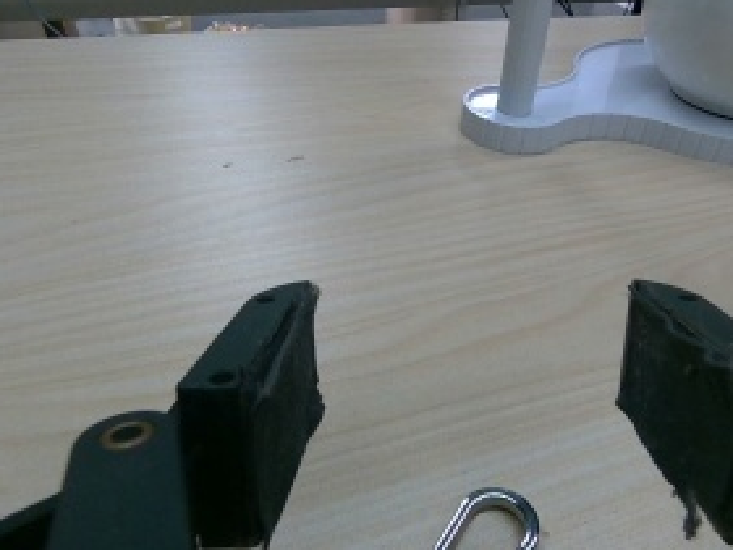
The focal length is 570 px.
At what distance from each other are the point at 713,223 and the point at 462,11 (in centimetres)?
160.0

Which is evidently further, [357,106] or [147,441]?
[357,106]

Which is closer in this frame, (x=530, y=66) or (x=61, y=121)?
(x=530, y=66)

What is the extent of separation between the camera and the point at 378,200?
0.873 feet

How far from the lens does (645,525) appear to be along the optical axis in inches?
5.75

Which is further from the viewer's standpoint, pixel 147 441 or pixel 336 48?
pixel 336 48

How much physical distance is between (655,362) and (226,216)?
8.05 inches

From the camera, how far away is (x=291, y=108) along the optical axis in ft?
1.12

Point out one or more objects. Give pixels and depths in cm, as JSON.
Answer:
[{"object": "silver carabiner", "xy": [477, 546], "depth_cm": 14.4}, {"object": "table", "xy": [134, 200], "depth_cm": 26.5}]

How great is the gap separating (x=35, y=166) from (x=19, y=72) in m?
0.12

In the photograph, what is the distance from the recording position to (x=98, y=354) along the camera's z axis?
195 millimetres

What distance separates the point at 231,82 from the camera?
367 millimetres

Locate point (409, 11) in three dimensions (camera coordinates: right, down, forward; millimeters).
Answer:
(127, -753, 1624)

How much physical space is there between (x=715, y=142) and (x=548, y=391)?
0.21 meters

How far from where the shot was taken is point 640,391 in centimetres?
9.1

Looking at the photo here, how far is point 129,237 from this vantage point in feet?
0.80

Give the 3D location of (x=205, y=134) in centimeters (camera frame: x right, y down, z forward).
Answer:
(-8.4, -7.5, 31.4)

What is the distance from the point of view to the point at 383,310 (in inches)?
8.27
